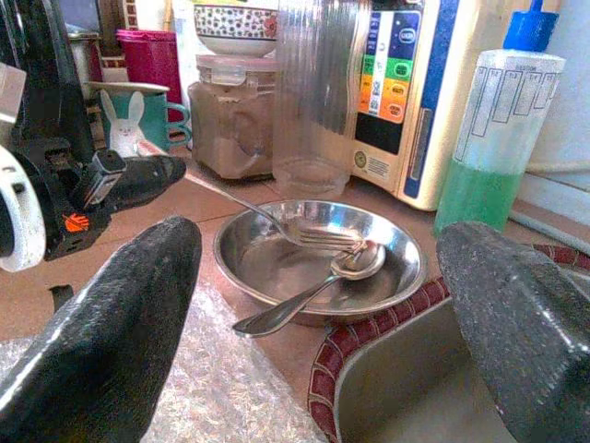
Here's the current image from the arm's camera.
Between the bowl seen at (x=277, y=263) and the point at (x=189, y=142), the object deeper in the scene is the point at (x=189, y=142).
Between the point at (x=281, y=338) and the point at (x=208, y=103), the object deeper in the scene is the point at (x=208, y=103).
Between the point at (x=149, y=99) and the point at (x=462, y=50), the object deeper in the scene is the point at (x=149, y=99).
